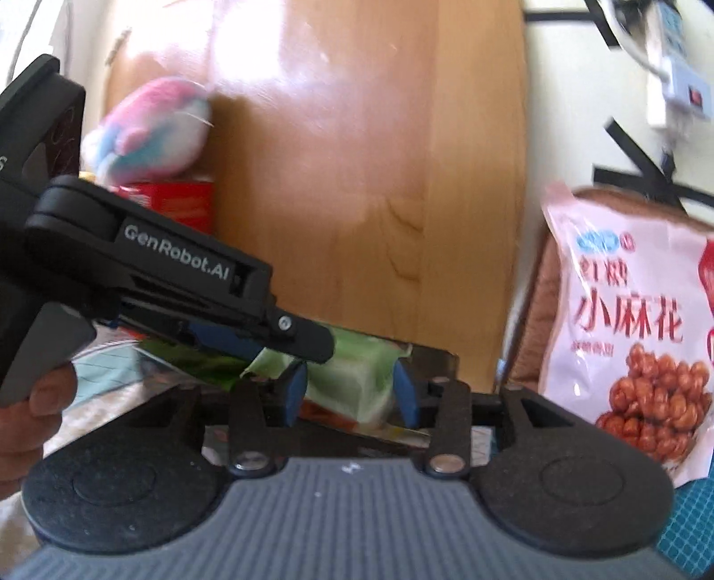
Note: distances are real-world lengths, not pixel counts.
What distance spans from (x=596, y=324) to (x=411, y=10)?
1.048ft

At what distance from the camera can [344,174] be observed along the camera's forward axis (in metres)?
0.300

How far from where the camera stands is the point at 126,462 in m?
0.048

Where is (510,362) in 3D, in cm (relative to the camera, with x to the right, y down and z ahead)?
(14.9, 6.9, 27.9)

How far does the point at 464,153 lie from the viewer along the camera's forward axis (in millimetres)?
255

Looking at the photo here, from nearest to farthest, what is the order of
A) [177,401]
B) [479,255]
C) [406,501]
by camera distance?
[406,501]
[177,401]
[479,255]

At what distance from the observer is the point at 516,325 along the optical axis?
0.894 ft

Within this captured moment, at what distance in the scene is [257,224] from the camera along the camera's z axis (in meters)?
0.350

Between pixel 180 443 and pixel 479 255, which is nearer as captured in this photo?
pixel 180 443

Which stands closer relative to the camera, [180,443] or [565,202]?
[180,443]

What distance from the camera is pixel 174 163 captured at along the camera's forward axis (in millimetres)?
300

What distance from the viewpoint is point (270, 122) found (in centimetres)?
31.6

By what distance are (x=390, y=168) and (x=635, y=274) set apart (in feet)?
0.717

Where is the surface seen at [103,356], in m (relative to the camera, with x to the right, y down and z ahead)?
(-0.259, 0.071, 0.274)

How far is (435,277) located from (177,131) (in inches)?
11.70

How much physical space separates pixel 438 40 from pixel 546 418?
31.5 cm

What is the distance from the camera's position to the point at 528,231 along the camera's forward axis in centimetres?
25.6

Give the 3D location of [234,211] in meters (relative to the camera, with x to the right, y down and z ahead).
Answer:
(-0.132, -0.089, 0.359)

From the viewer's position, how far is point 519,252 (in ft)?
0.851

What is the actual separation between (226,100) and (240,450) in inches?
15.63

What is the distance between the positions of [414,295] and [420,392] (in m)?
0.217

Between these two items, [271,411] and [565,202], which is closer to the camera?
[271,411]

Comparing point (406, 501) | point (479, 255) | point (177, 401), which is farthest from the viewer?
point (479, 255)
